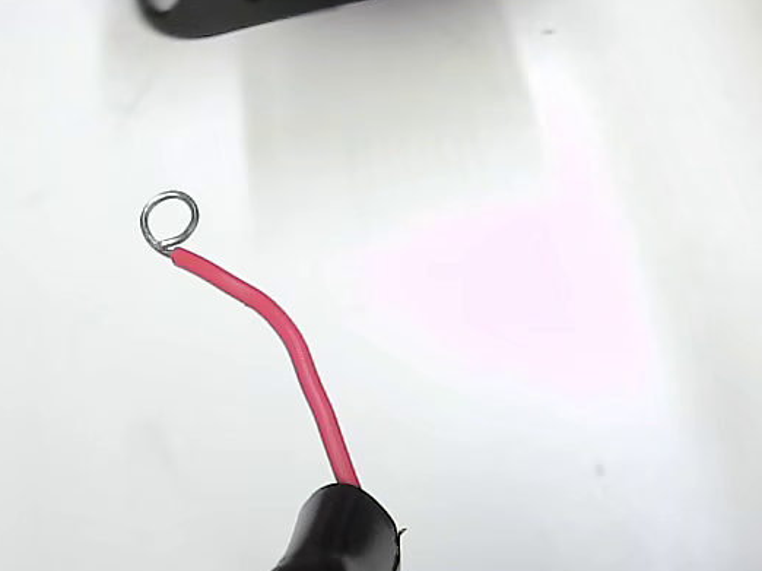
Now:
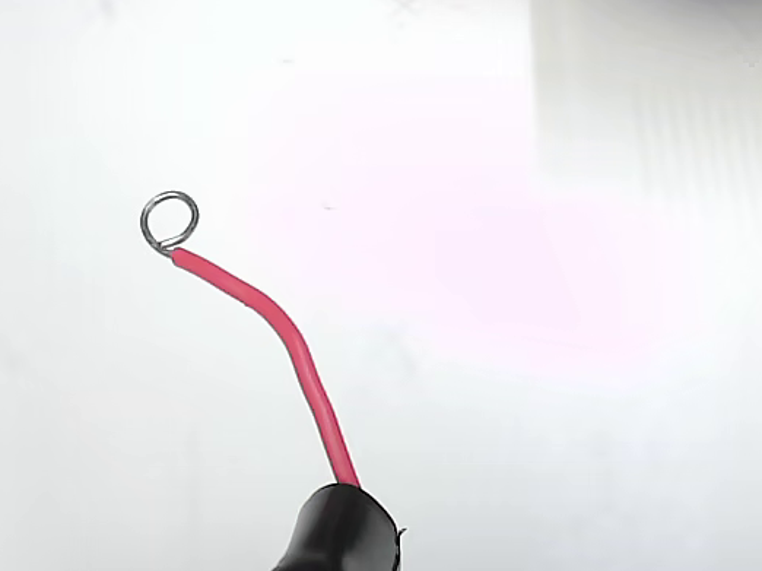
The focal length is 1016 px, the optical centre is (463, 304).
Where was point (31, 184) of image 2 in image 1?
out of view
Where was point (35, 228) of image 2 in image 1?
out of view
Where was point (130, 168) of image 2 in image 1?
out of view
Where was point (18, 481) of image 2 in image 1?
out of view
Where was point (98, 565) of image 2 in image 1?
out of view
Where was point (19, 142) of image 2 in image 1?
out of view
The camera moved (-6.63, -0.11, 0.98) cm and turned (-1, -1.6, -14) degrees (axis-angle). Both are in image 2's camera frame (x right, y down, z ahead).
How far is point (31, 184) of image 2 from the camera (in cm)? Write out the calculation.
Match in image 1: out of view, so can't triangulate
Depth by eye ≈ 29.0 cm
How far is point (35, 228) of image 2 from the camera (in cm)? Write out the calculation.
Match in image 1: out of view, so can't triangulate
Depth by eye ≈ 28.3 cm
